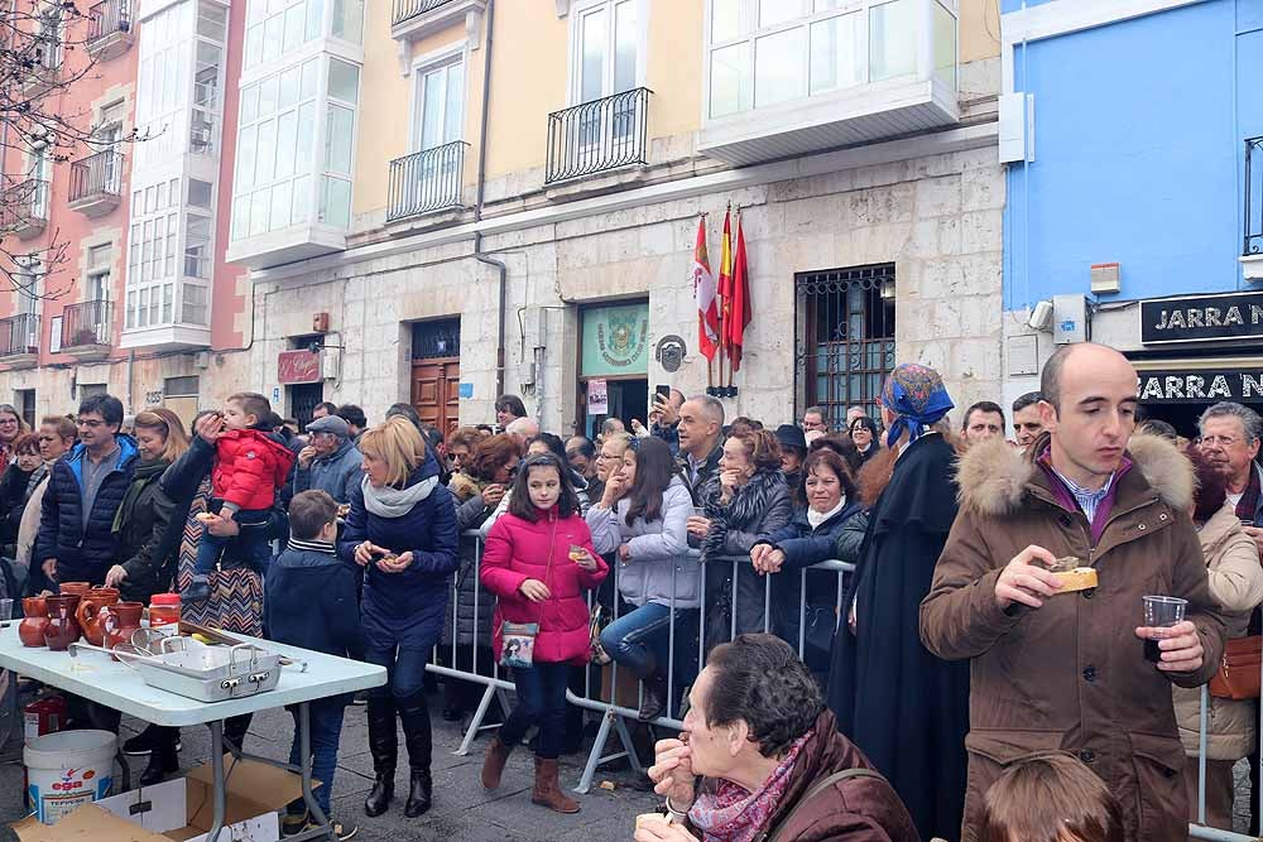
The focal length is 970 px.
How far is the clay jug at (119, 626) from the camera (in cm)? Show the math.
Endpoints: (121, 601), (121, 650)
Real size ≈ 21.9 cm
Apparent size = 650 - 601 = 49 px
Depth = focal length · real size / apparent size = 970 · 21.9 / 49 = 433.5 cm
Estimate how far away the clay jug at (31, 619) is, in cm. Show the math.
Endpoints: (37, 597), (30, 647)
Real size ≈ 22.6 cm
Apparent size = √((37 - 30)² + (647 - 597)²) = 50 px
Depth = focal length · real size / apparent size = 970 · 22.6 / 50 = 438.4 cm
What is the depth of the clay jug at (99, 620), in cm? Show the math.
Endpoints: (96, 588), (96, 645)
Real size ≈ 26.2 cm
Apparent size = 645 - 588 = 57 px
Depth = focal length · real size / apparent size = 970 · 26.2 / 57 = 445.9 cm
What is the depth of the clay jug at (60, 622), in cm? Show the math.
Endpoints: (62, 593), (62, 650)
Real size ≈ 25.5 cm
Apparent size = 650 - 593 = 57 px
Depth = focal length · real size / apparent size = 970 · 25.5 / 57 = 433.9 cm
